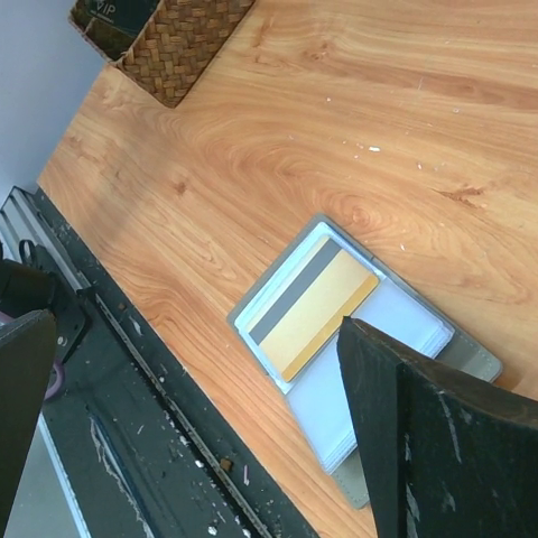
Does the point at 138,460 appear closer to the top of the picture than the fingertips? no
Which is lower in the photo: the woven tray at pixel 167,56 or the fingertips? the fingertips
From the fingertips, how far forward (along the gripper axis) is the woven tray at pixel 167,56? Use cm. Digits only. 39.4
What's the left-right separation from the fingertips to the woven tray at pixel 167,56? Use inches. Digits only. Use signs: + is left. 1.7
